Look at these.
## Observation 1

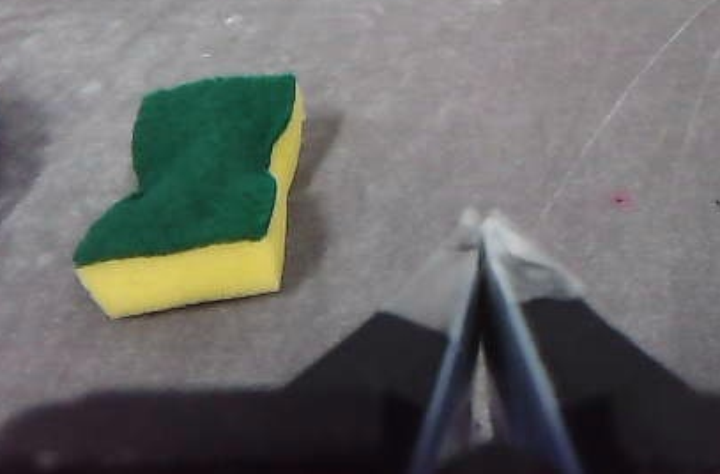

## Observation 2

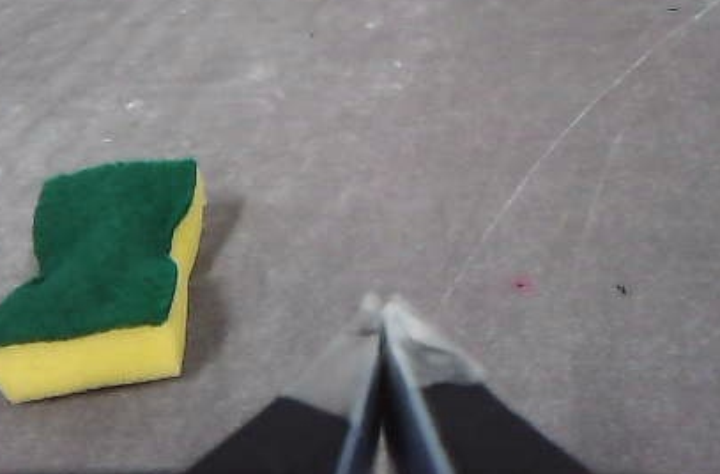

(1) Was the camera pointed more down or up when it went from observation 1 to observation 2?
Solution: up
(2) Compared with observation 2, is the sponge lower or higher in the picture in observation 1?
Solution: higher
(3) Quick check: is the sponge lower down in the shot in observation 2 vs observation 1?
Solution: yes
